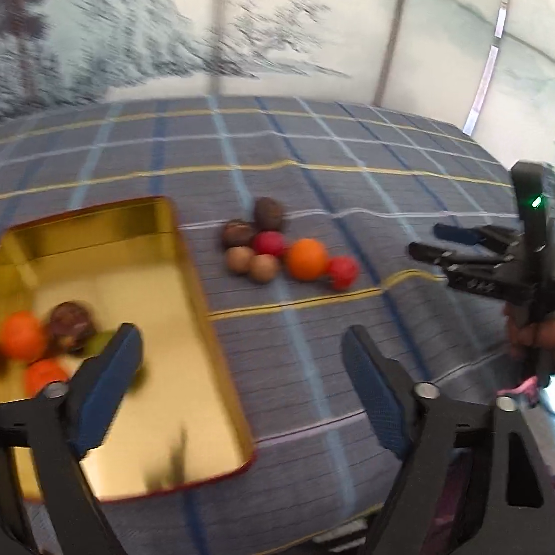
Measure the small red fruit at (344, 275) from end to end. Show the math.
Physical size ≈ 2.9 cm
Opposite edges: (338, 256), (348, 287)
Size in the image = √((348 − 338)² + (287 − 256)²) = 33 px
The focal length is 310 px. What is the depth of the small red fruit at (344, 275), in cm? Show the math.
Distance = focal length × physical size / size in the image = 310 × 2.9 / 33 = 27.2 cm
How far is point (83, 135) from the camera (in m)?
0.466
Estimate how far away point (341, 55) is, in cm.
69.5
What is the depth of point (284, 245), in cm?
28.8
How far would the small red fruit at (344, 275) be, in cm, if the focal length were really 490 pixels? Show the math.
Distance = focal length × physical size / size in the image = 490 × 2.9 / 33 = 43.1 cm
